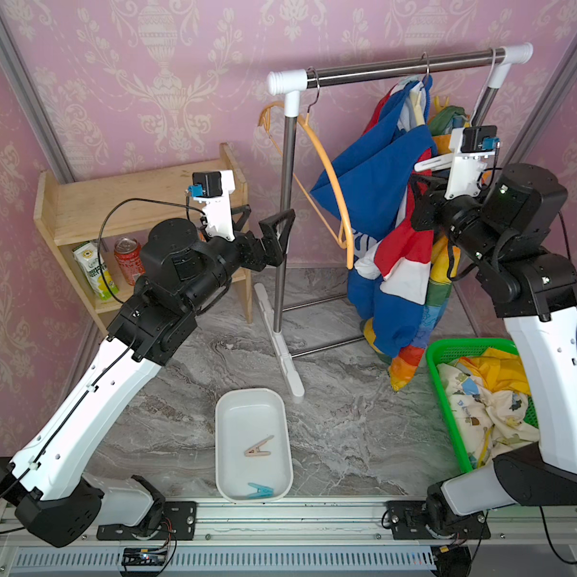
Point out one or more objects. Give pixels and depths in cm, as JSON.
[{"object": "pink clothespin", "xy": [254, 451], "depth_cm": 83.8}, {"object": "blue clothespin", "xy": [261, 492], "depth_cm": 78.8}, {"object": "white clothespin", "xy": [229, 447], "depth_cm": 85.2}, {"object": "white plastic tray", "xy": [254, 443], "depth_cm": 85.2}]
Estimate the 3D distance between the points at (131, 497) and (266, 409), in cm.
37.9
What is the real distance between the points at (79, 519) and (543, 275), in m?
0.610
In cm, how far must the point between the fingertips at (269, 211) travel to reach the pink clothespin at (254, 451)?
56.7
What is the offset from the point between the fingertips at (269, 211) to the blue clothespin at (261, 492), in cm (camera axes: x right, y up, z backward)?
-1.3, -56.4, -22.6
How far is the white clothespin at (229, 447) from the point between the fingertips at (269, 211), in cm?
57.8
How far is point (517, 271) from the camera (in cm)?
40.4
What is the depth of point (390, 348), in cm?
79.1
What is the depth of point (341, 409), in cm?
90.8
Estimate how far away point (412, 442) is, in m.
0.863
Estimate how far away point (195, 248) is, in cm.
39.9
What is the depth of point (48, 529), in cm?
38.6
